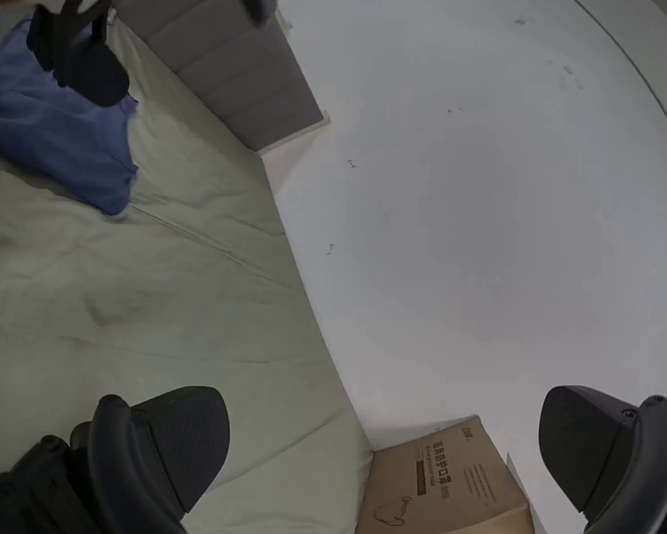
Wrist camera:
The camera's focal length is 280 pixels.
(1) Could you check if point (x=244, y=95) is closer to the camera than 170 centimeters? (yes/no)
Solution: Yes.
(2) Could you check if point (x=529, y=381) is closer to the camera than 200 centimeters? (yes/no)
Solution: Yes.
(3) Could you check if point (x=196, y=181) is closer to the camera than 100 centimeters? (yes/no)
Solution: Yes.
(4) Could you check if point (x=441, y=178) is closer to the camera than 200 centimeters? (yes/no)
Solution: Yes.
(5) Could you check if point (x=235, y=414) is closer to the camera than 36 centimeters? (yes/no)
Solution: No.
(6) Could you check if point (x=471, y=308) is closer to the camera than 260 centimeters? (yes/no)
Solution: Yes.
